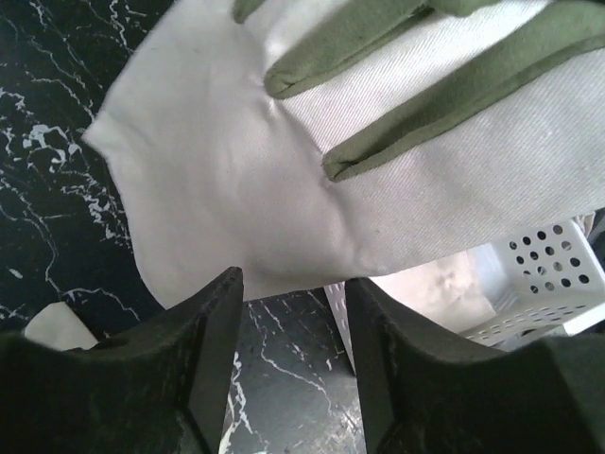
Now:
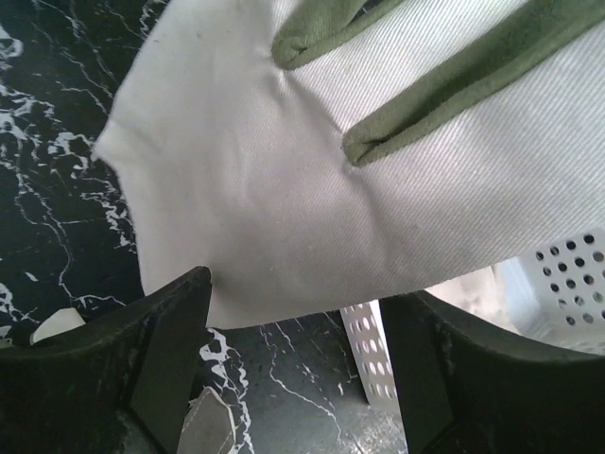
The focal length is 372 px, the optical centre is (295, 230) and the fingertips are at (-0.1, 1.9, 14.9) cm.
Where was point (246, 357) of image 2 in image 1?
[237, 341]
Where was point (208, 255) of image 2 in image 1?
[203, 245]
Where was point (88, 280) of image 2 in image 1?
[75, 274]
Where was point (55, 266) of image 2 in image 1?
[40, 261]
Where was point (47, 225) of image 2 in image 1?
[28, 220]
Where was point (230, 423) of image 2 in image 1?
[228, 403]
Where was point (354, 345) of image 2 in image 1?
[339, 322]
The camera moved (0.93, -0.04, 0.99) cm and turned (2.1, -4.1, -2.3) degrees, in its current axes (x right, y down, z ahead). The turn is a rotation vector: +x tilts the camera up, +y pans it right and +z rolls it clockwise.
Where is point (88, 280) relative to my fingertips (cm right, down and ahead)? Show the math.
Same point in image 1: (75, 274)
Lens distortion: small
With the camera's turn undone = (75, 274) rotated by (-2.1, 4.1, 2.3) degrees = (107, 278)
Disparity in x = 107 - 88 = 19 px
Pixels from centre = 107 - 295 = -188 px
Depth = (focal length * move right - pixels from centre * move ahead) / disparity = (372 * 0.93 - (-188) * 0.99) / 19 = (345.96 - (-186.12)) / 19 = 532.08 / 19 = 28.0 cm
Right of the camera: about -15.8 cm
Down from the camera: about 3.8 cm
Offset = (right, down, depth) - fingertips = (-15.8, 3.8, 28.0) - (-0.1, 1.9, 14.9) = (-15.7, 1.9, 13.1) cm
Between the fingers? no
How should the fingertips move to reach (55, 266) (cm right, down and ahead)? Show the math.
Same point in image 1: (40, 261)
Lens distortion: small
With the camera's turn undone = (40, 261) rotated by (-2.1, 4.1, 2.3) degrees = (75, 264)
Disparity in x = 75 - 55 = 20 px
Pixels from centre = 75 - 295 = -220 px
Depth = (focal length * move right - pixels from centre * move ahead) / disparity = (372 * 0.93 - (-220) * 0.99) / 20 = (345.96 - (-217.8)) / 20 = 563.76 / 20 = 28.2 cm
Right of the camera: about -18.4 cm
Down from the camera: about 2.8 cm
Offset = (right, down, depth) - fingertips = (-18.4, 2.8, 28.2) - (-0.1, 1.9, 14.9) = (-18.3, 0.9, 13.3) cm
Between the fingers? no
